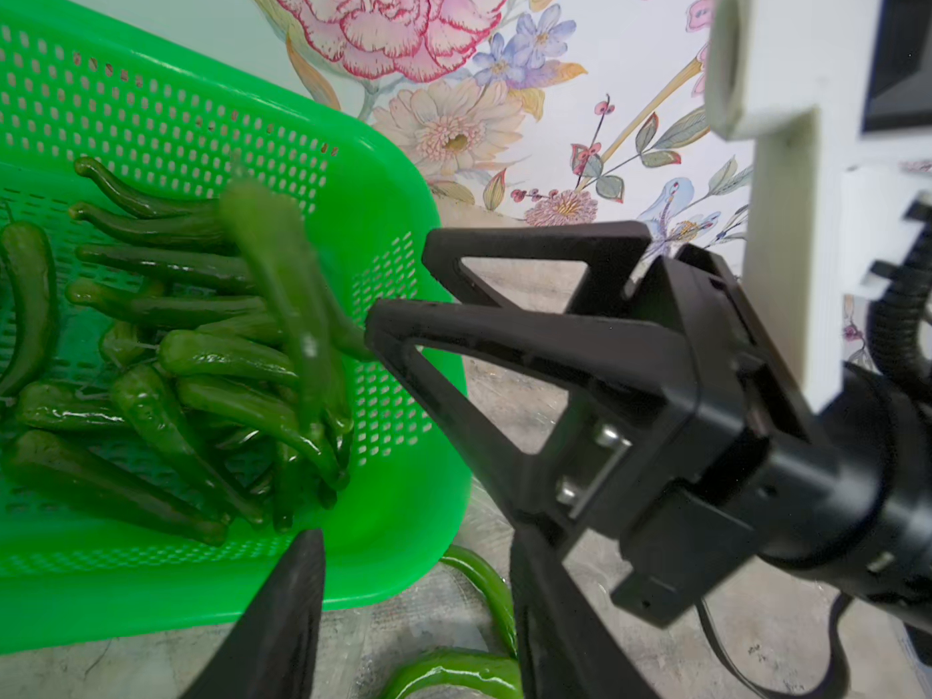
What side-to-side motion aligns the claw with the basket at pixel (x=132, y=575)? Left 9.6cm
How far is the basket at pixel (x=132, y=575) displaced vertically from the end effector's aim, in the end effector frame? Down 5.5cm
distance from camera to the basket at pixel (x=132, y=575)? Roughly 14.9cm
